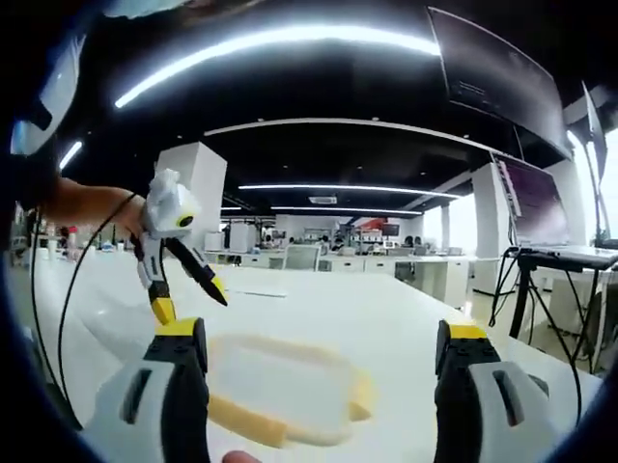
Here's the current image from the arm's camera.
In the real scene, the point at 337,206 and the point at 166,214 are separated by 201.2 inches, point to point.
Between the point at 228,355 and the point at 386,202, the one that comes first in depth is the point at 228,355.
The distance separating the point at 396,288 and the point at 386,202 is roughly 193.0 inches.
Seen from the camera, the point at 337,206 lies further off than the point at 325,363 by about 196.8 inches.
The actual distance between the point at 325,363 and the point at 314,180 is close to 197.1 inches.
